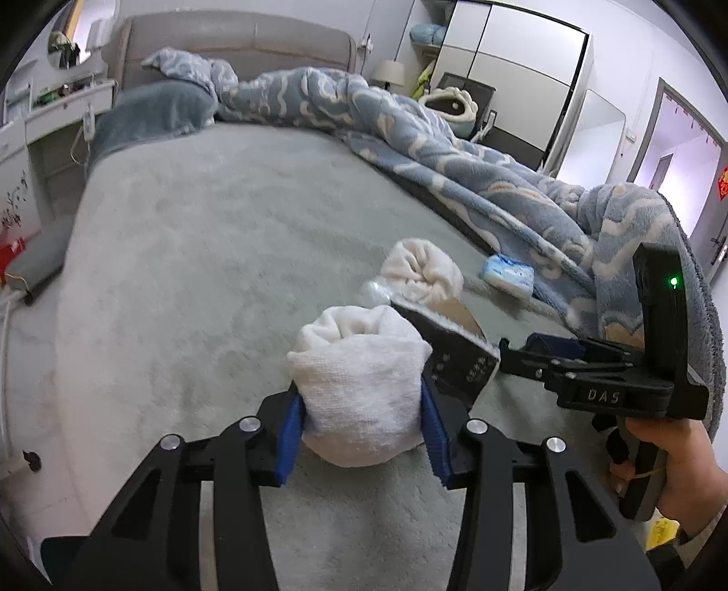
Prompt: Which lies at a shorter distance from the camera: the spot at (265, 280) or the spot at (351, 327)?
A: the spot at (265, 280)
B: the spot at (351, 327)
Response: B

Prompt: The spot at (517, 97) is how far from the camera?
A: 134.4 cm
B: 220.0 cm
Response: A

Prompt: Do you think the spot at (453, 503) or the spot at (252, 95) is closer to the camera?
A: the spot at (453, 503)
B: the spot at (252, 95)
Response: A

Prompt: the depth at the spot at (522, 255)?
A: 31.3 cm
B: 5.9 cm
C: 10.3 cm
D: 17.9 cm
Response: A

